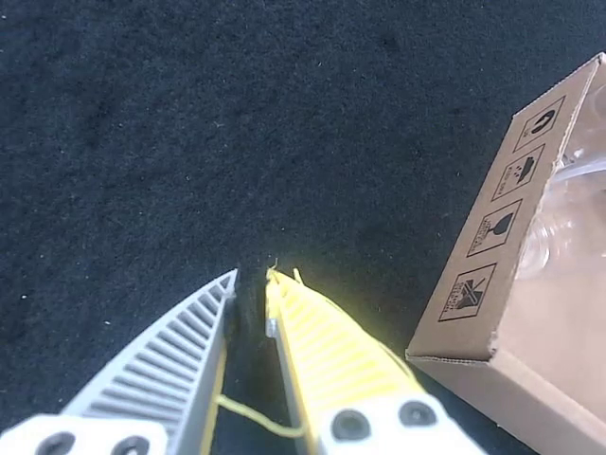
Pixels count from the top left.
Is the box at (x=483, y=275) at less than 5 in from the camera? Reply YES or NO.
NO
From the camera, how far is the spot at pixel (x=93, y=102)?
6.9 in.
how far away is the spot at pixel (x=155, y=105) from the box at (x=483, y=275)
Roughly 5.8 in in a straight line.
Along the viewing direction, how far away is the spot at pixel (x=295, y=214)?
Somewhere near 7.3 in.
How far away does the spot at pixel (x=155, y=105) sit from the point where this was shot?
The spot at pixel (x=155, y=105) sits about 7.2 in away.
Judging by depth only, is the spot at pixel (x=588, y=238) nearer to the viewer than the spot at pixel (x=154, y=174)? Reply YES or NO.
NO
